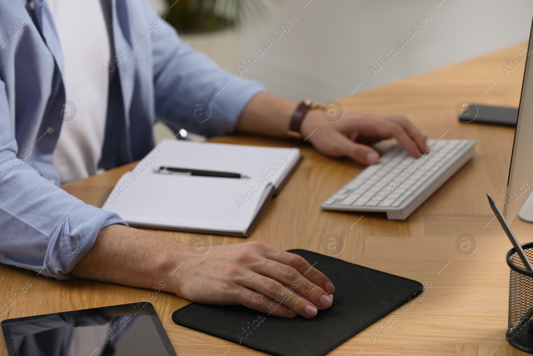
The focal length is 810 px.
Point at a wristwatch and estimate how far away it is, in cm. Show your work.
Pixel: (300, 117)
Edge pixels: (289, 135), (310, 100)
Apparent size = √((310 − 289)² + (135 − 100)²) = 41 px
Physical size ≈ 5.9 cm
Depth = focal length × physical size / apparent size = 810 × 5.9 / 41 = 116.6 cm
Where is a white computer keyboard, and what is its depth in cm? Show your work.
Pixel: (402, 179)
Edge pixels: (324, 209), (475, 145)
Apparent size = √((475 − 324)² + (209 − 145)²) = 164 px
Physical size ≈ 20.6 cm
Depth = focal length × physical size / apparent size = 810 × 20.6 / 164 = 101.7 cm
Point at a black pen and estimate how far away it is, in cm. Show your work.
Pixel: (199, 173)
Edge pixels: (153, 168), (249, 177)
Apparent size = √((249 − 153)² + (177 − 168)²) = 96 px
Physical size ≈ 12.3 cm
Depth = focal length × physical size / apparent size = 810 × 12.3 / 96 = 103.8 cm
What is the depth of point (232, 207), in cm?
96.0
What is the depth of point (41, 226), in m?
0.858
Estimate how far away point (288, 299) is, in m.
0.801
